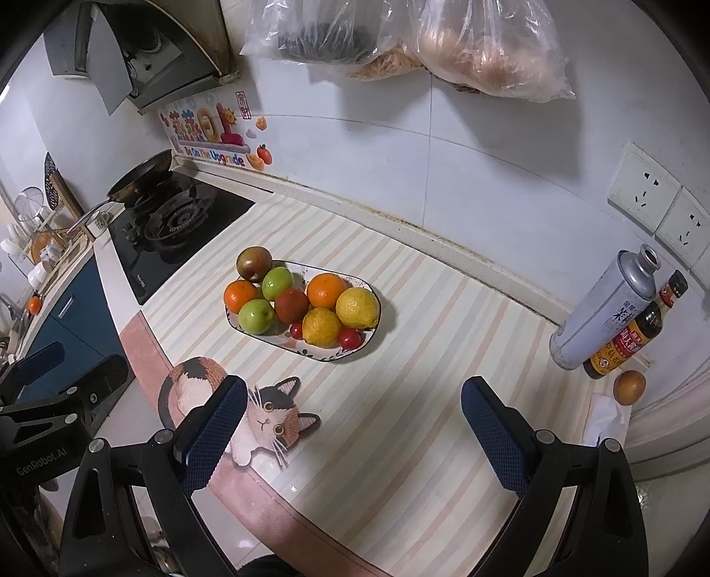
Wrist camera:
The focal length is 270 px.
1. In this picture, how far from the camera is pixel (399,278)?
Approximately 49.1 centimetres.
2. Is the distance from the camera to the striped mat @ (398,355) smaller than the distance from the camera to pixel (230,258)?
Yes.
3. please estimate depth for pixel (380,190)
Estimated at 48.7 centimetres.
